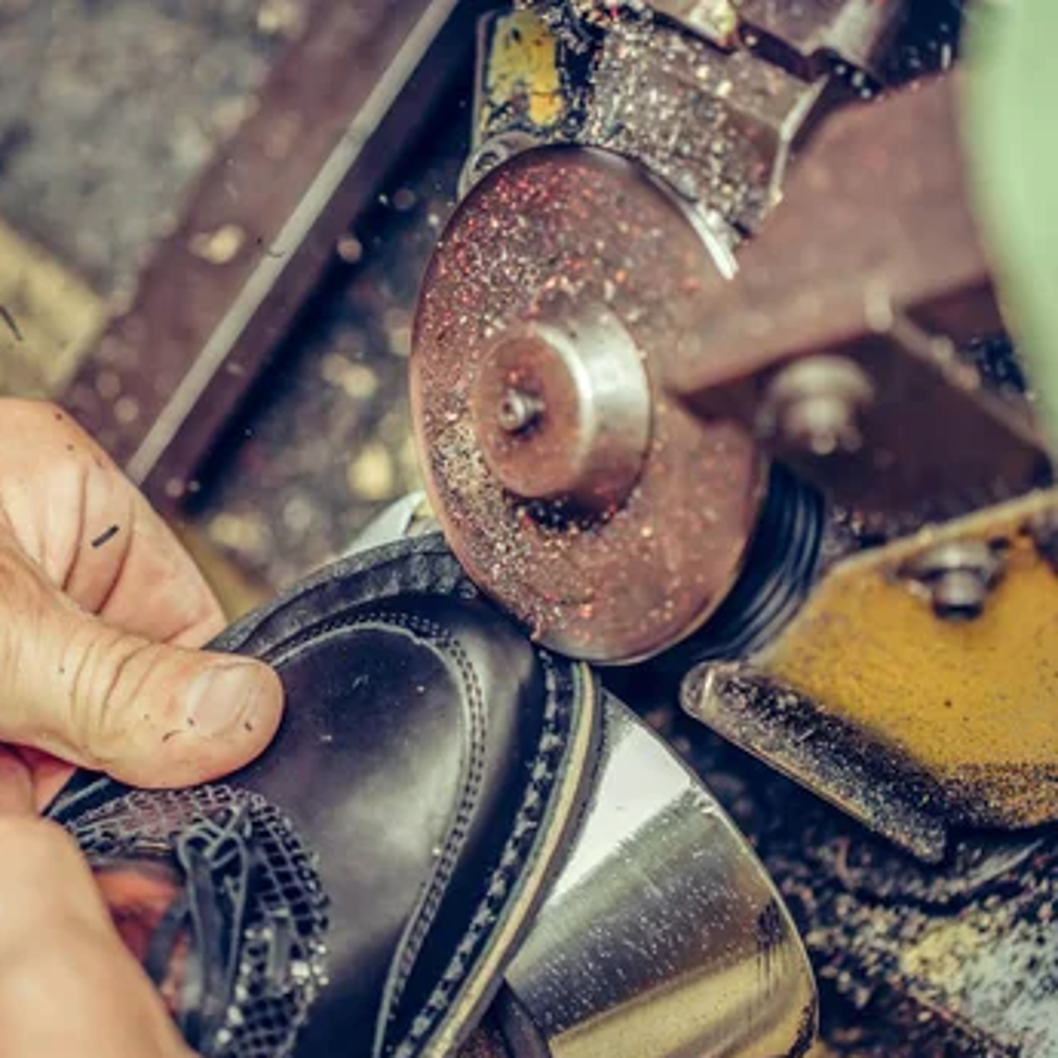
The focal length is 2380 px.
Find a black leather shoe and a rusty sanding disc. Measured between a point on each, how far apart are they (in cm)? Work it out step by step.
Black leather shoe: pixel (363, 838), depth ≈ 46.1 cm
Rusty sanding disc: pixel (578, 406), depth ≈ 42.3 cm
Difference across the image ≈ 9.2 cm
Depth difference = 46.1 - 42.3 = 3.8 cm
Total distance = √(difference across the image² + depth difference²) = √(9.2² + 3.8²) = 10.0 cm
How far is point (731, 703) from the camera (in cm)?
46.0
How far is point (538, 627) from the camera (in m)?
0.461
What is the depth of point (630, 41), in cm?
45.9
